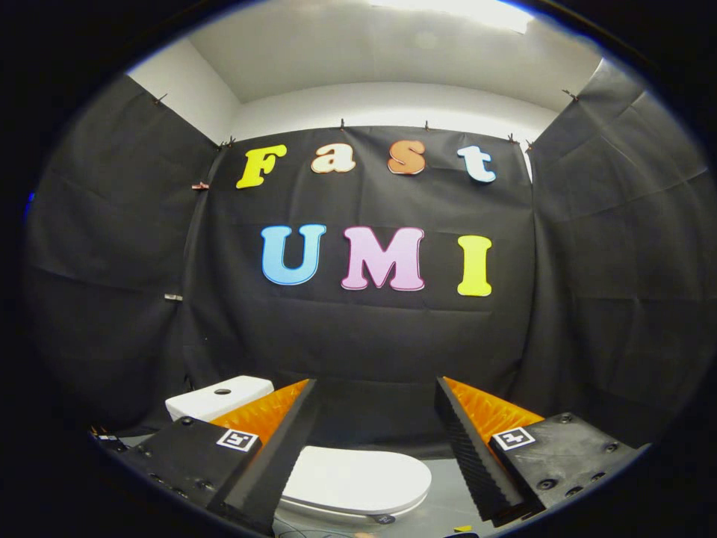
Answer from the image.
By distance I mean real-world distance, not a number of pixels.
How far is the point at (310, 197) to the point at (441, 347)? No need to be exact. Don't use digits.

One hundred one centimetres.

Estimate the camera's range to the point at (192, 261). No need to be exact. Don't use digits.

One hundred thirteen centimetres.

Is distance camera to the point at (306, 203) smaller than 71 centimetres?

No.

